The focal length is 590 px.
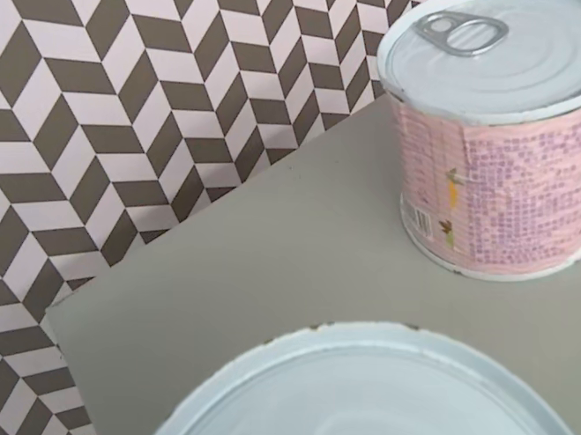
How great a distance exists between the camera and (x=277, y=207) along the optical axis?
23.7 cm

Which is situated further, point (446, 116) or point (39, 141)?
point (39, 141)

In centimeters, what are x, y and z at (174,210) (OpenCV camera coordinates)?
(-7.2, -0.5, 39.3)

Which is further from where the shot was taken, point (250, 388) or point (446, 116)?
point (446, 116)

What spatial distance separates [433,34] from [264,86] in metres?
0.219

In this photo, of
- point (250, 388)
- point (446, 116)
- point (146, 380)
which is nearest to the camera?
point (250, 388)

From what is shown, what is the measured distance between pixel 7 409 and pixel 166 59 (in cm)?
22.5

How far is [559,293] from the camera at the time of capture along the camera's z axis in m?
0.181

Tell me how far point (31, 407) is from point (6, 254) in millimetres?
109

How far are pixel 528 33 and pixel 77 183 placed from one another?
26.3cm

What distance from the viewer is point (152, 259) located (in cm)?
23.5

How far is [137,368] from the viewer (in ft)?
0.663

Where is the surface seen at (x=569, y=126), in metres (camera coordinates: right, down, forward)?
(0.076, -0.023, 0.152)

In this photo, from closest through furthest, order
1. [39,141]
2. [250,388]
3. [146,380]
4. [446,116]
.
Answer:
1. [250,388]
2. [446,116]
3. [146,380]
4. [39,141]

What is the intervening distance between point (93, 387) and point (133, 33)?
0.193 metres

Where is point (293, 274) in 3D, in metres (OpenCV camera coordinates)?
(0.003, 0.019, 0.213)

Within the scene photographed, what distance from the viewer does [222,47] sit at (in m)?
0.361

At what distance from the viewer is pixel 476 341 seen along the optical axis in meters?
0.177

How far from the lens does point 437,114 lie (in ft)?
0.521

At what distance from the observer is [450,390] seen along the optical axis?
0.097 meters

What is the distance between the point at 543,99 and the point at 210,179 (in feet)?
0.901

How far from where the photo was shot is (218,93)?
37.3 cm
